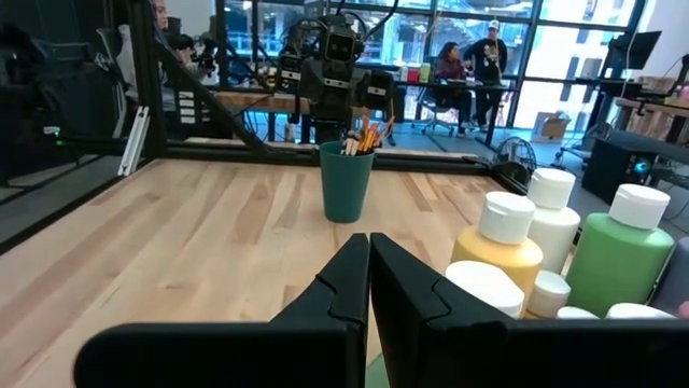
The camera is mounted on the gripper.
**camera to point (489, 130) distance pls
Use meters. Round it. Tell me briefly.**
The camera is 4.6 m from point (489, 130).

**How do point (502, 46) and point (488, 253) compare, which is closer to the camera? Tell me briefly.**
Closer: point (488, 253)

**Quick one: point (496, 118) or point (575, 285), which is farther out from the camera? Tell me briefly.**
Point (496, 118) is the more distant one.

**Can you see whether point (568, 21) or point (134, 134) is farther from the camera? Tell me briefly.**
Point (568, 21) is more distant.

